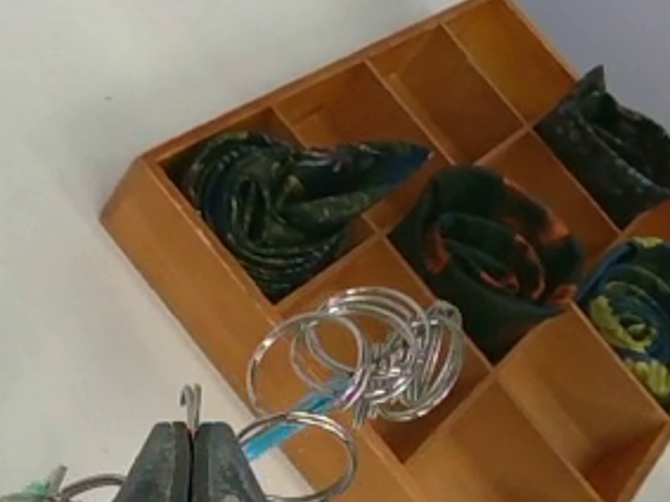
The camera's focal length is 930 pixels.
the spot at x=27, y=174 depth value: 16.2 in
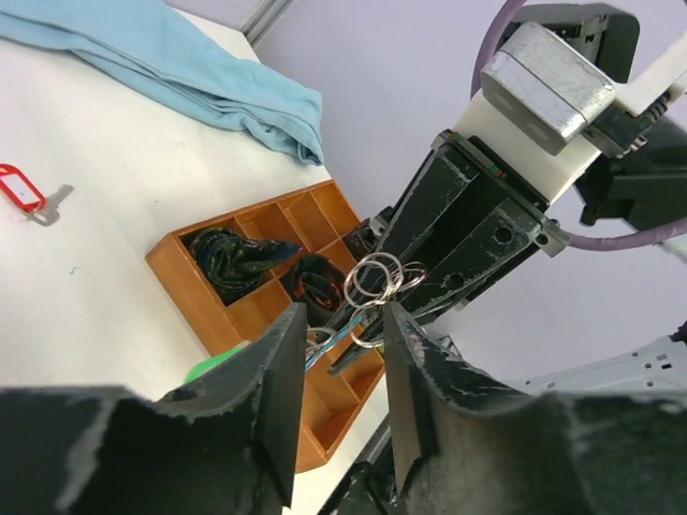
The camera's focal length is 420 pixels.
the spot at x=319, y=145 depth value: 27.0 in
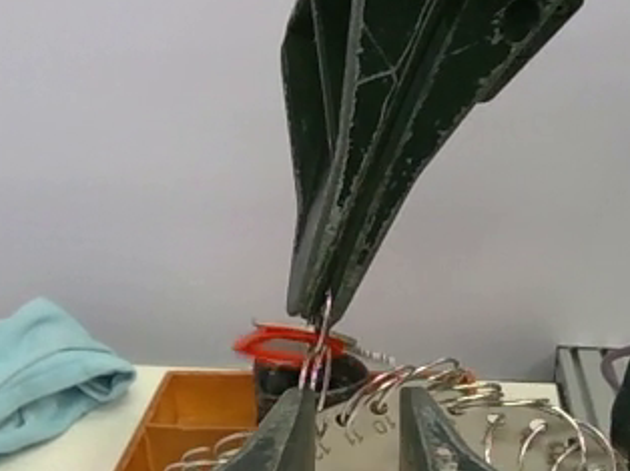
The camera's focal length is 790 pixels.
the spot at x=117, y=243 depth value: 32.3 in
